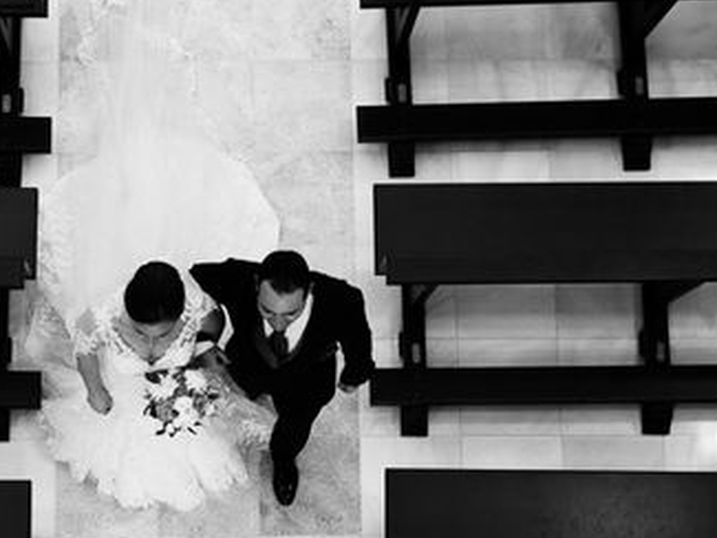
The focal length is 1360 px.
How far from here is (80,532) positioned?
4326 millimetres

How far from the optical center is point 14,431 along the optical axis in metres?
4.35

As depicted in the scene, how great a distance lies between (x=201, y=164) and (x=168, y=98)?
1.07ft

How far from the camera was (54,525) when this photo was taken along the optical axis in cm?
432

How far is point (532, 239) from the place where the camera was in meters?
3.97

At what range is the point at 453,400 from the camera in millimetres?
4424

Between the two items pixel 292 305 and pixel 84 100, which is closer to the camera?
pixel 292 305

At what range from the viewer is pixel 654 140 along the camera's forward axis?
184 inches

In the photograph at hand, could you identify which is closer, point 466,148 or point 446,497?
point 446,497

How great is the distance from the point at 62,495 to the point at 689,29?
2.63m

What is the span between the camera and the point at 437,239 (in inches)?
156

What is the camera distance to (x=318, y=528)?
4.42 meters

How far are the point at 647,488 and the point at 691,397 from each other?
634 millimetres

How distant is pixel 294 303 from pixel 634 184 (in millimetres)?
1218

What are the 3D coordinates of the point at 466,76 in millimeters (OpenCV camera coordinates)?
(368, -661, 4663)

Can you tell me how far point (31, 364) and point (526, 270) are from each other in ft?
5.25

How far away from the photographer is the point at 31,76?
4.49 metres

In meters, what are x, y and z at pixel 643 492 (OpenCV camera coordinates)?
(0.80, 0.63, 3.95)

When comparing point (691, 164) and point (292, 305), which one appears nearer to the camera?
point (292, 305)

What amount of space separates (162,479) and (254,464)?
12.5 inches

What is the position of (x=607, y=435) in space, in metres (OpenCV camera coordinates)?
(0.81, 0.54, 4.57)
